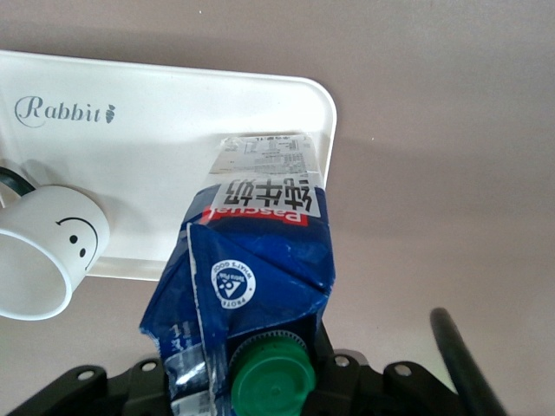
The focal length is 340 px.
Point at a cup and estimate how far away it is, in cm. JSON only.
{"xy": [55, 231], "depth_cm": 27.2}
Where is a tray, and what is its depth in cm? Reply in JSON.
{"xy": [126, 133], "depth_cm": 30.0}
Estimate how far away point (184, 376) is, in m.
0.12
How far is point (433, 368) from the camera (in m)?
0.46
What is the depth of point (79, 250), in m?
0.29
